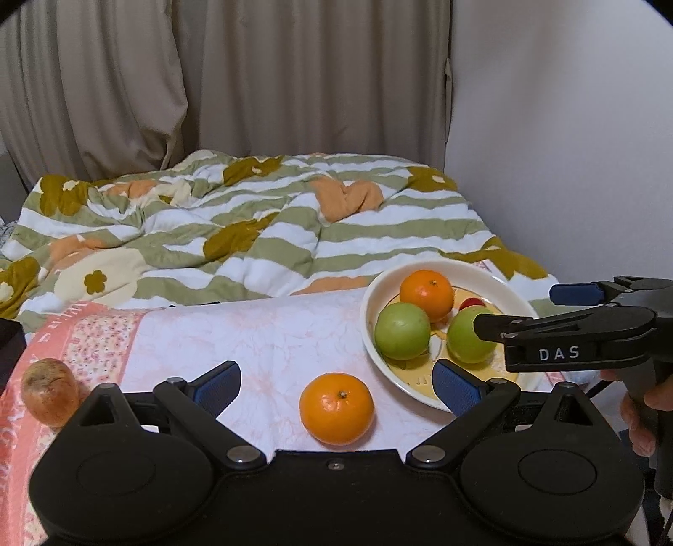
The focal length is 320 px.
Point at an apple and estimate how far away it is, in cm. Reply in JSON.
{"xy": [403, 325], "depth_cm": 26.9}
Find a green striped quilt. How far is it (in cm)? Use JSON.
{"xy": [215, 226], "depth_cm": 78.0}
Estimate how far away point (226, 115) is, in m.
1.12
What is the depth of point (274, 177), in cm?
101.5
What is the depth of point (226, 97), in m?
1.06
